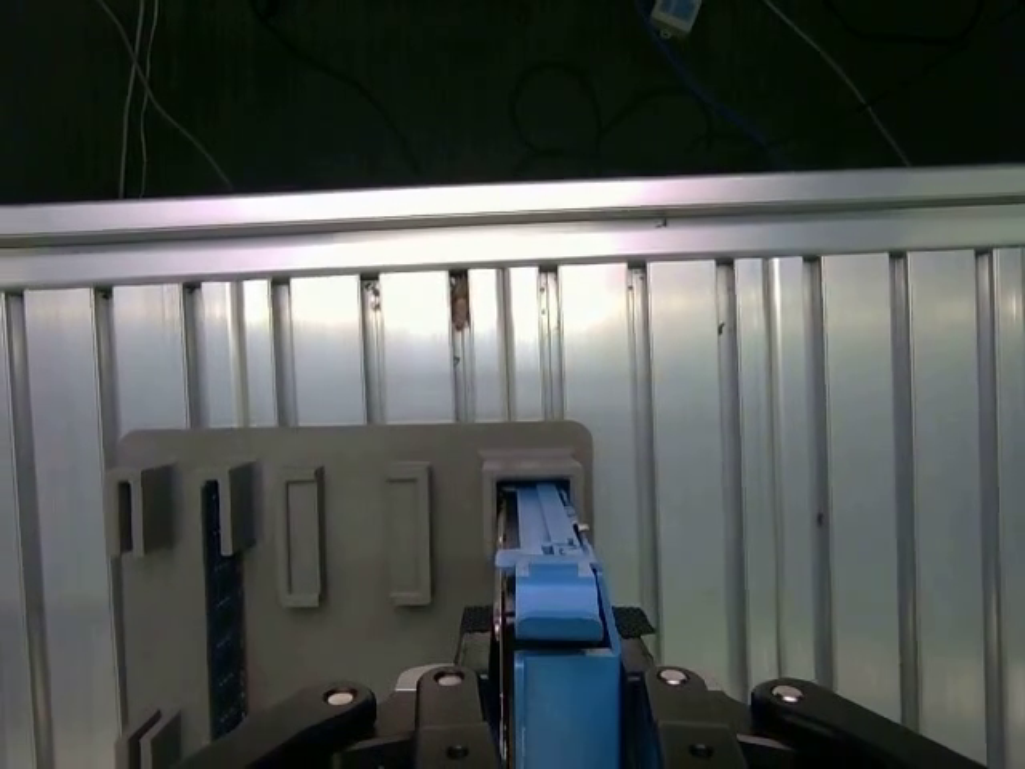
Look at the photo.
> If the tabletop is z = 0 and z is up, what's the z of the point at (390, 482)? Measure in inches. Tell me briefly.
Its height is 0.6 inches.
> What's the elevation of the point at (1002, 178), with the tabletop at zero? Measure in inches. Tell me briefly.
Its height is 0.0 inches.
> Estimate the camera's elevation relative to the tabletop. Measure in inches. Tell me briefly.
The camera is at 11.2 inches.
